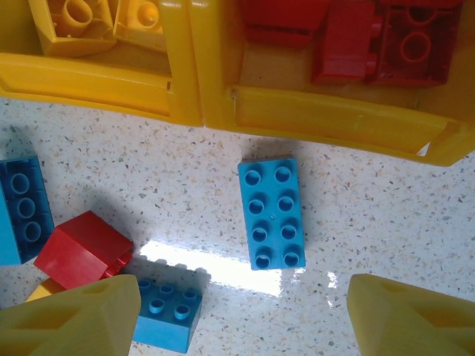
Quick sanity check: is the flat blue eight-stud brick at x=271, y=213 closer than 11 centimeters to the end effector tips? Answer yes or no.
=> Yes
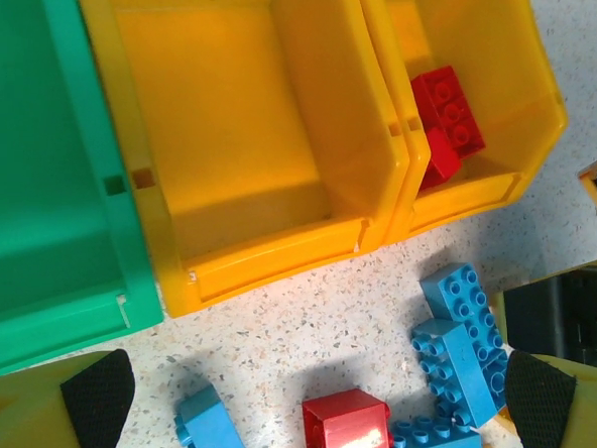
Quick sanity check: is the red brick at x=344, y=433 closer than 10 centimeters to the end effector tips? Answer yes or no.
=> No
